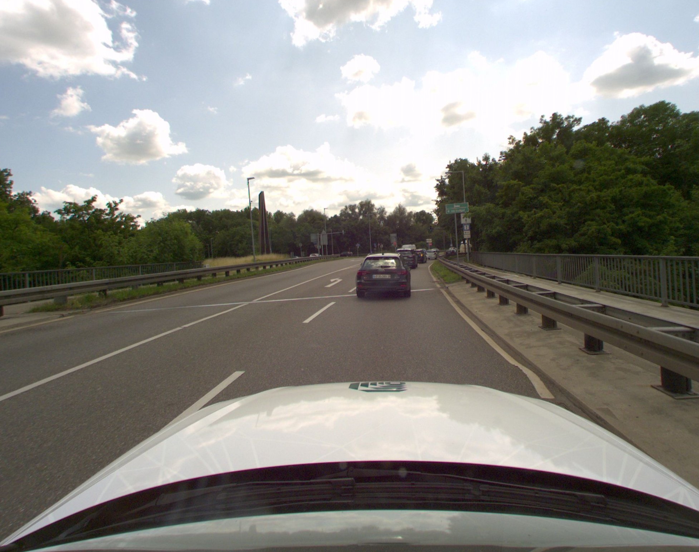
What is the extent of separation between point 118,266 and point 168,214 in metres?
3.88

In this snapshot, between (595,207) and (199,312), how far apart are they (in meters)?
23.0

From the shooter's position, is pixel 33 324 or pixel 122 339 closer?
pixel 122 339

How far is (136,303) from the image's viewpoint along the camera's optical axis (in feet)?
37.8

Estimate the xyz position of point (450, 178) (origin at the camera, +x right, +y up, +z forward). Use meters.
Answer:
(12.57, 11.86, 41.22)

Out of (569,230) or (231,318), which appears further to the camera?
(569,230)

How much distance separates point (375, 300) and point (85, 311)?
7903 millimetres

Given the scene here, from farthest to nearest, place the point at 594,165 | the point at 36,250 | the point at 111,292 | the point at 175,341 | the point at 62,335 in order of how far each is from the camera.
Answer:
the point at 594,165 > the point at 36,250 > the point at 111,292 > the point at 62,335 > the point at 175,341

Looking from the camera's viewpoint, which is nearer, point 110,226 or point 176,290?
point 176,290

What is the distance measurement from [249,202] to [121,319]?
24.9 metres

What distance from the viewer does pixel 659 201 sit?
18866mm

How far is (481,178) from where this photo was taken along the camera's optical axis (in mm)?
29176

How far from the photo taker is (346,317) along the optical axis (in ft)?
26.5

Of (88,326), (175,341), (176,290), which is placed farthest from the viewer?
(176,290)

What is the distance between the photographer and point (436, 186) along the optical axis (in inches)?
1895

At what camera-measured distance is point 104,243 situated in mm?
19976

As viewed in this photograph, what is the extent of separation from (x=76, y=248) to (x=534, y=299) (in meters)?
26.1

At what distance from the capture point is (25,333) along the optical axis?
24.6 feet

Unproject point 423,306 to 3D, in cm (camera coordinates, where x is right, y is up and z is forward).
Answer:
(204, -82, 942)

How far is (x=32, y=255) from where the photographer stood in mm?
19507

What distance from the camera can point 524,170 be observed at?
2557 centimetres

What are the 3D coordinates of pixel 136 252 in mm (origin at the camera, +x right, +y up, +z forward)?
(-10995, 1231, 18825)

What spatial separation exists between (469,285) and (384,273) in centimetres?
407
